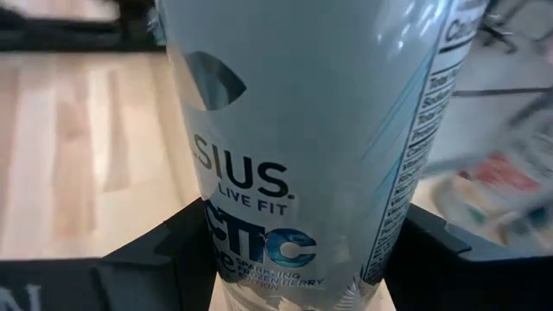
1. Depth reading at the spot at [232, 146]? Answer in millimetres.
The depth is 54mm.
2. Depth reading at the spot at [441, 58]? Answer in millimetres.
The depth is 46mm.
3. Depth reading at the spot at [39, 118]? Answer in millimetres.
The depth is 392mm.
